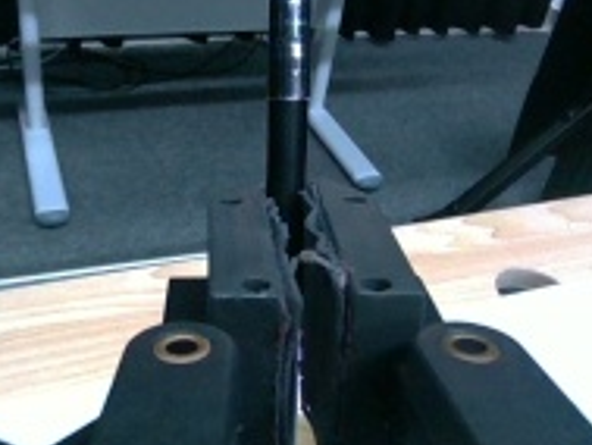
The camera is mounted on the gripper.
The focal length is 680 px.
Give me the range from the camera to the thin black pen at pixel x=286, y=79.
0.10 m
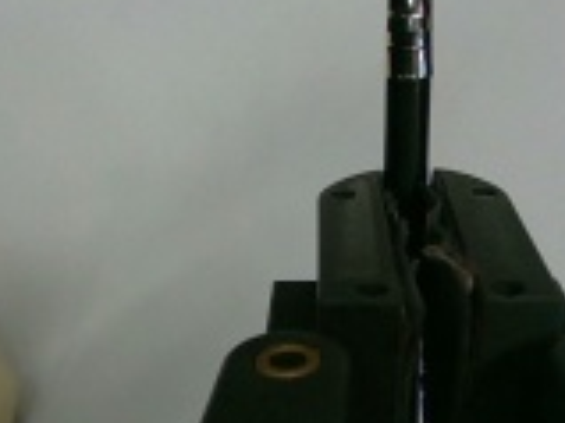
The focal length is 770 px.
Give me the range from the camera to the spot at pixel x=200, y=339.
0.22 m
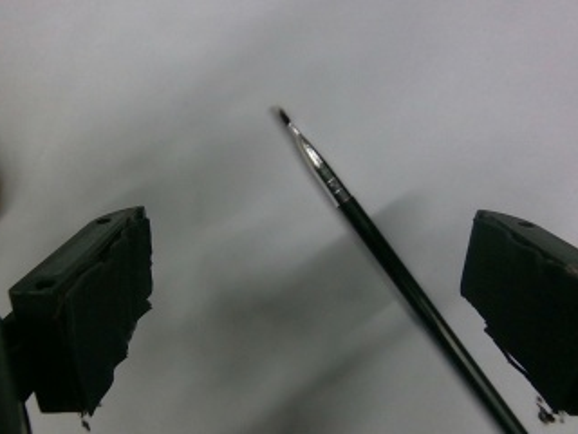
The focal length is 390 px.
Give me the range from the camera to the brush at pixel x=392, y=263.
0.12 m
